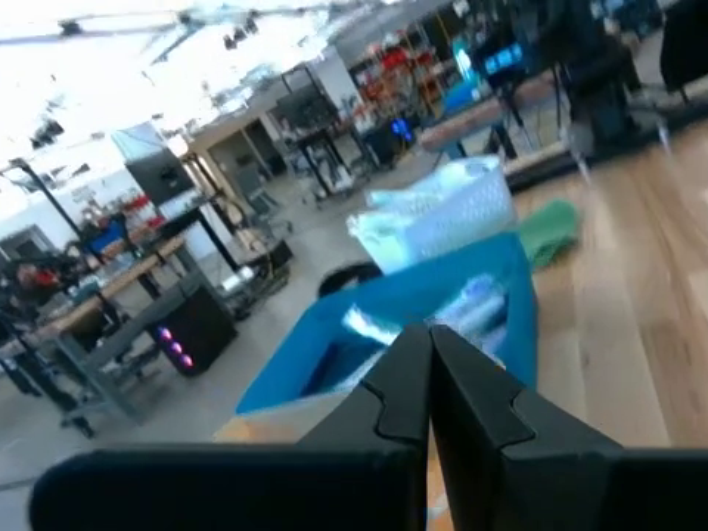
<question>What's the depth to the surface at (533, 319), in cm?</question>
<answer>39.5 cm</answer>
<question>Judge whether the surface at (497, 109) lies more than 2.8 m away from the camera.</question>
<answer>no</answer>
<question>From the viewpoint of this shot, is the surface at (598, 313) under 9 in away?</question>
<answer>no</answer>
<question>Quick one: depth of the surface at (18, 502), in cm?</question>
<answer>322.8 cm</answer>
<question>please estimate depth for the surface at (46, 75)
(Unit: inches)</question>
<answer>174.9 in</answer>
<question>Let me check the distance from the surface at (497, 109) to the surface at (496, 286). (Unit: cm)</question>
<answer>143.1 cm</answer>
